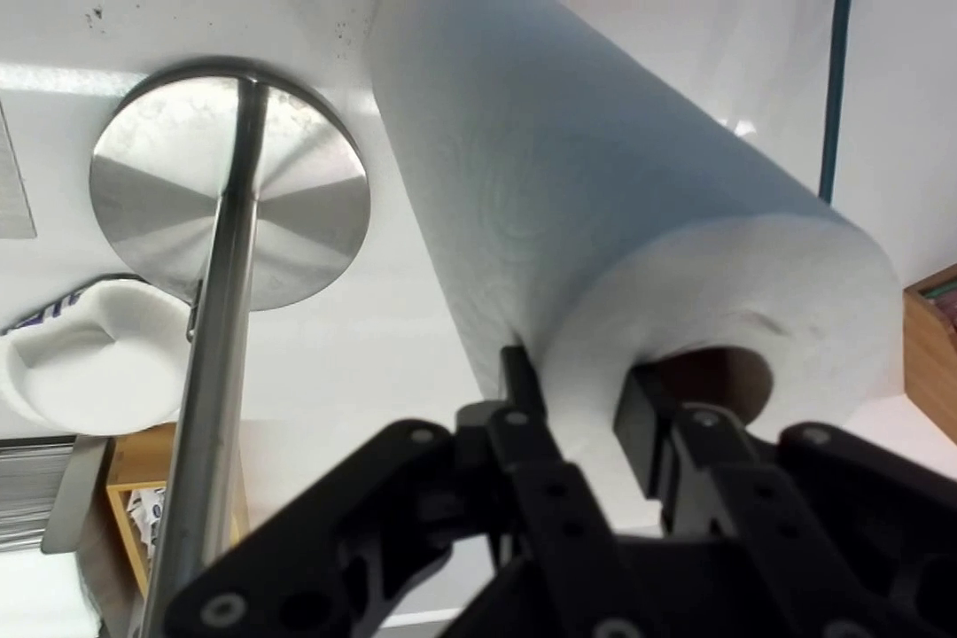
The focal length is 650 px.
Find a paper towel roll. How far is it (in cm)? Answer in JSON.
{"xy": [635, 246], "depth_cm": 13.0}
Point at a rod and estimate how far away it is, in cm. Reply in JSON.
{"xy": [194, 519], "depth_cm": 22.9}
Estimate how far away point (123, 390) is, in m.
0.463
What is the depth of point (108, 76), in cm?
36.6
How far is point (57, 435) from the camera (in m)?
0.523
